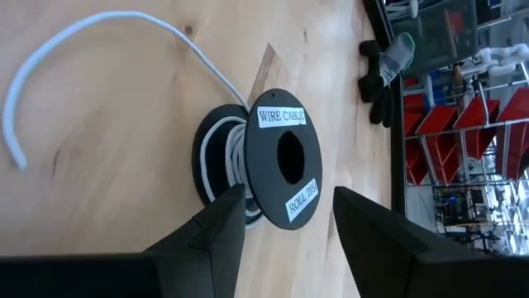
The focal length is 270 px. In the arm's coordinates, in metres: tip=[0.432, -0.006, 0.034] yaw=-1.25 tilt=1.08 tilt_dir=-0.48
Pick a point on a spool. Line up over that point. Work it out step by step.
Spool: pixel (282, 153)
Going straight down, the gripper lands at: (279, 196)
Offset right in the image ≈ 0.007 m
Offset up in the image ≈ 0.021 m
Image right, in the arm's axes = (cos(yaw), sin(yaw)) = (cos(-1.25), sin(-1.25)) = (0.315, -0.949)
Image up, in the arm's axes = (-sin(yaw), cos(yaw)) = (0.949, 0.315)
Move = offset right * image right + offset up * image up = 0.007 * (0.315, -0.949) + 0.021 * (0.949, 0.315) = (0.022, 0.000) m
New position = tip + move = (0.432, -0.006) + (0.022, 0.000) = (0.454, -0.006) m
Length of the move = sqrt(0.022^2 + 0.000^2) = 0.022 m
Lined up before the move (within 0.02 m)? 0.022 >= 0.02, so no
